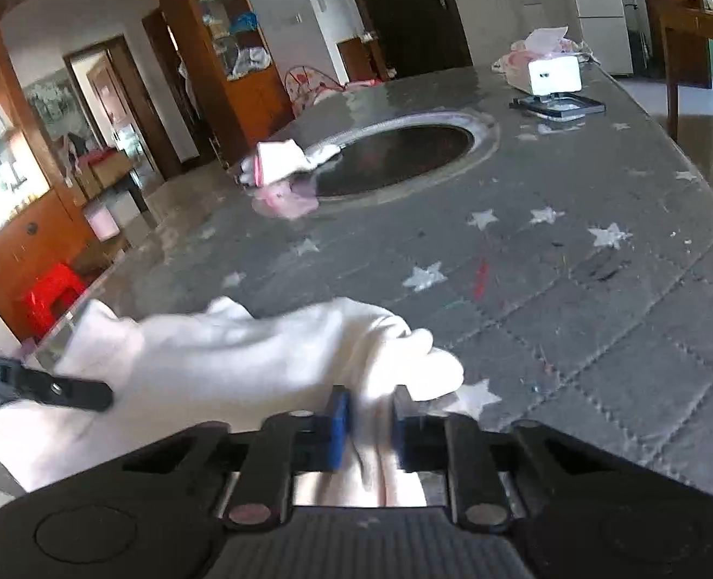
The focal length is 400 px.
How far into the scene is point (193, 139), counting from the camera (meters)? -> 4.13 m
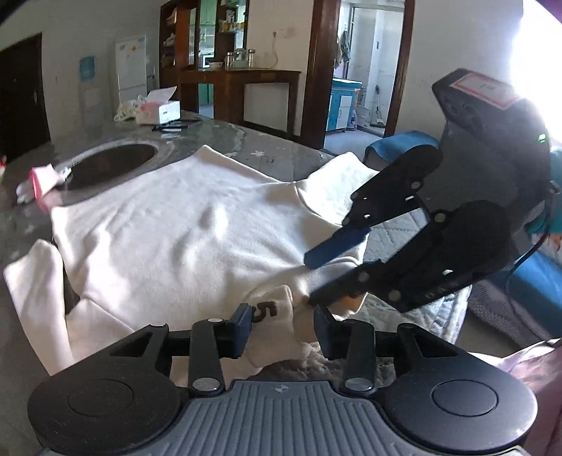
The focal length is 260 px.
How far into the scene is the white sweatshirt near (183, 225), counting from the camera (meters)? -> 0.26 m
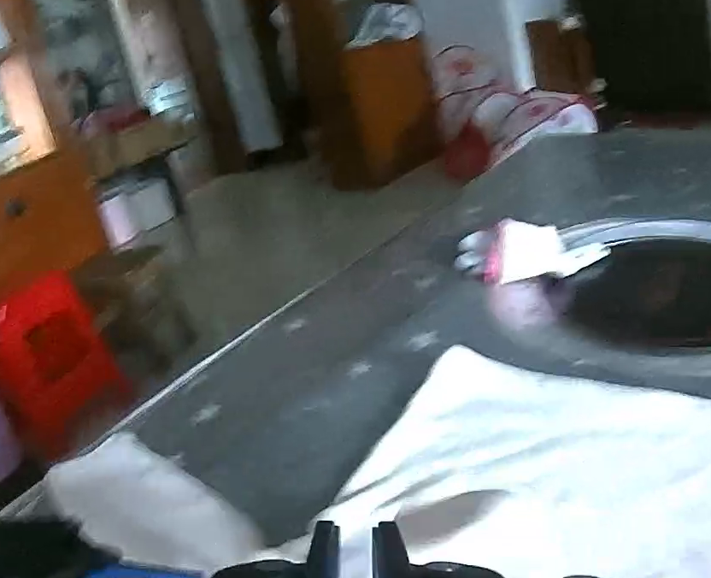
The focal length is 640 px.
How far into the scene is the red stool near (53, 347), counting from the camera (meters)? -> 1.77 m
